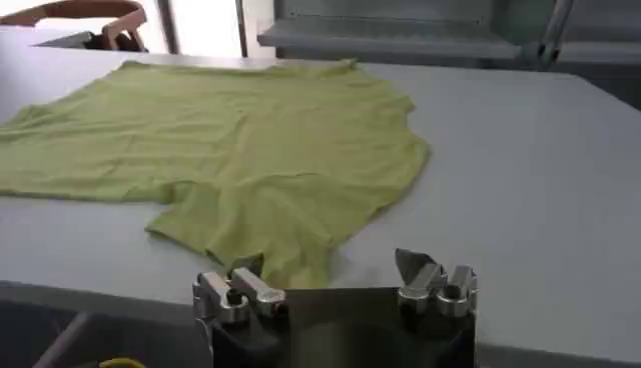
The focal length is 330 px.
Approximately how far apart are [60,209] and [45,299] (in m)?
0.09

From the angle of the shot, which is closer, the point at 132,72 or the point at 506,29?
the point at 132,72

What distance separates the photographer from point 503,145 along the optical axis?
0.39 meters

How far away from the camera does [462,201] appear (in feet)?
1.00

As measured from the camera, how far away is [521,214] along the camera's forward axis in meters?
0.29

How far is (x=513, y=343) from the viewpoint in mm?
194

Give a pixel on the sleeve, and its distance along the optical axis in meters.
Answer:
(260,225), 0.271 meters

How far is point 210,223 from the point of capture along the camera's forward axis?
10.71 inches

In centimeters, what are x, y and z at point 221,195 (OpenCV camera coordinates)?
(-9.3, 0.5, 29.9)

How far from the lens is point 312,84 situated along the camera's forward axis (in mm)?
559

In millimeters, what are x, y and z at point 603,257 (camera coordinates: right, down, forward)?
(213, 51, 251)

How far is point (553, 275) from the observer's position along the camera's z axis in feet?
0.77

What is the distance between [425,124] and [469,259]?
238 millimetres

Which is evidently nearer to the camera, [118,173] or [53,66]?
[118,173]

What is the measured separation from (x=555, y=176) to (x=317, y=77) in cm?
40.1

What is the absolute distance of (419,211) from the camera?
0.29 meters

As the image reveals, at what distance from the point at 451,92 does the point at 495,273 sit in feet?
1.27

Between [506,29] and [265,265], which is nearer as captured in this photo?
[265,265]
